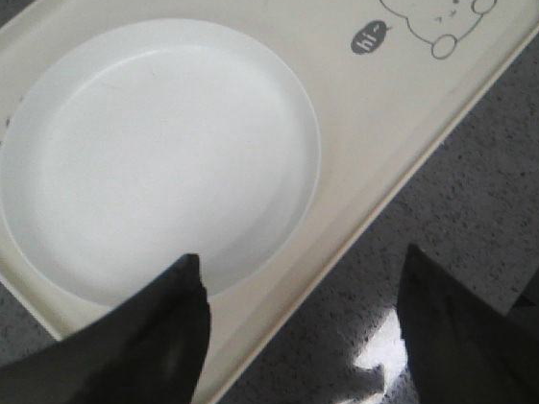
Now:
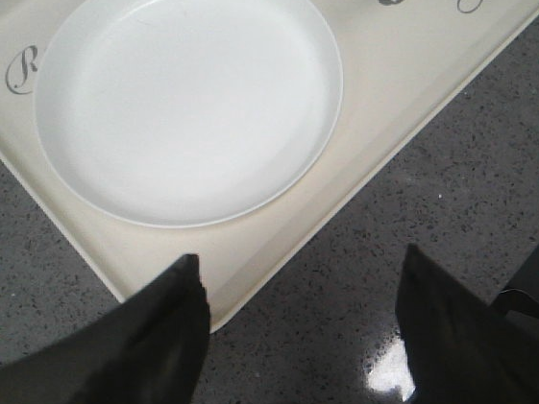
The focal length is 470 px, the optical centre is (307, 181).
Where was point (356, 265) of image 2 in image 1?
[345, 328]
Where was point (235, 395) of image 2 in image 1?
out of view
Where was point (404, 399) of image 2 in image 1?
out of view
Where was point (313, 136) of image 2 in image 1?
[295, 198]
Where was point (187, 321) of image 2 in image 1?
on the gripper
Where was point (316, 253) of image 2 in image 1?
[304, 318]
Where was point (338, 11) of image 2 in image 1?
[313, 63]
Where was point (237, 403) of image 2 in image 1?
out of view
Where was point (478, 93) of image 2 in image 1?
[456, 142]
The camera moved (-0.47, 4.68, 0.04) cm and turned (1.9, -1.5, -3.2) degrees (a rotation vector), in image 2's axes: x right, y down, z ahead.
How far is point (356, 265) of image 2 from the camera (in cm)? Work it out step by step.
Match in image 1: (345, 328)
Lens distortion: small
With the camera's turn undone = (345, 328) rotated by (-1.9, 1.5, 3.2) degrees = (349, 348)
Disparity in y = 348 − 265 = 83 px
Pixels from centre = 348 − 181 = 167 px
Depth = (focal length × move down − pixels from centre × move ahead) / disparity = (470 × 4.68 − 167 × 0.04) / 83 = (2199.6 − 6.68) / 83 = 2192.92 / 83 = 26.4 cm
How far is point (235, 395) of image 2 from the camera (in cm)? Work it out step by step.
Match in image 1: out of view, so can't triangulate
Depth ≈ 24.4 cm
